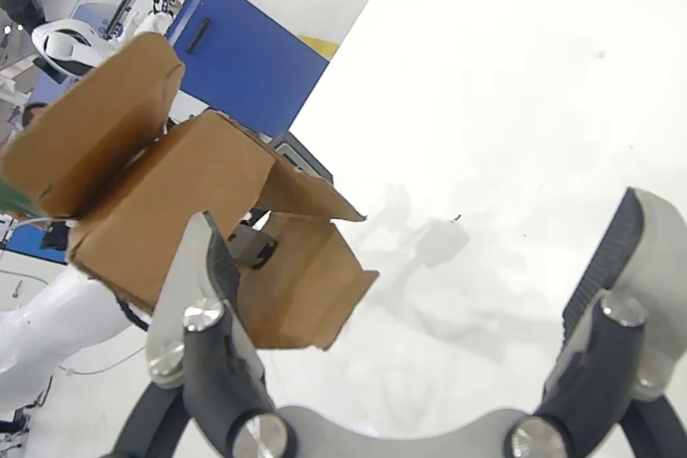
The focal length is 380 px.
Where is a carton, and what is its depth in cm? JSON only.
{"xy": [95, 159], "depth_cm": 14.2}
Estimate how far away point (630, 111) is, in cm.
32.0
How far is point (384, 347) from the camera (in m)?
0.386
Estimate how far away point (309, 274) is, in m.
0.198
